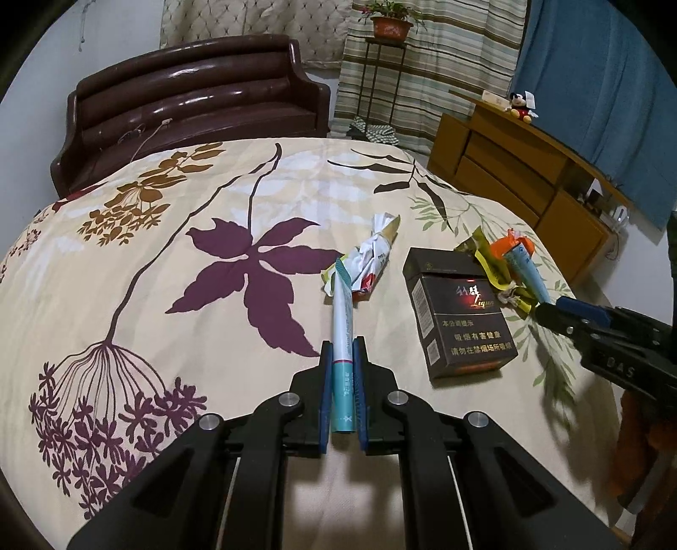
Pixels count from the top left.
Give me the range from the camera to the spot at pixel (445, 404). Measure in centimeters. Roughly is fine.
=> About 13 cm
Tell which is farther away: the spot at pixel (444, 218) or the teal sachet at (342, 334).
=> The spot at pixel (444, 218)
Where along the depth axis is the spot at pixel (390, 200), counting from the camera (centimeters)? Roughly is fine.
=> About 25 cm
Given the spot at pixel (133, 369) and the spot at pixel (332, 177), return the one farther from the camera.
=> The spot at pixel (332, 177)
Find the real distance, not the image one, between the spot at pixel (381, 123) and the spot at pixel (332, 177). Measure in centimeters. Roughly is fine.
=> About 194 cm
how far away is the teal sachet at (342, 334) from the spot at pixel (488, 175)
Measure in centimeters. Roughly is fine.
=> About 158 cm
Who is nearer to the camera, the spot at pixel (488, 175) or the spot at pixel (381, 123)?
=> The spot at pixel (488, 175)
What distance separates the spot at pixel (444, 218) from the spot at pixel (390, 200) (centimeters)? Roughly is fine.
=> About 6 cm
